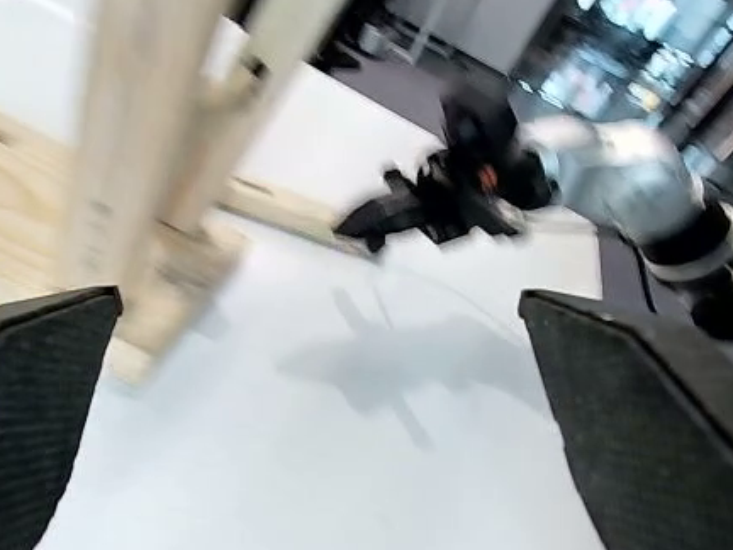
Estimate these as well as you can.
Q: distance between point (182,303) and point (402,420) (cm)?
15.9 centimeters
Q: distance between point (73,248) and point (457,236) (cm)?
22.9 centimeters
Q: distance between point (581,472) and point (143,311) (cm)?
25.5 centimeters
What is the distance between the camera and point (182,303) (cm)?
30.1 centimeters
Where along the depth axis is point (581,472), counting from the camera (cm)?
8.0 centimeters
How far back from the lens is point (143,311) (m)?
0.280 meters
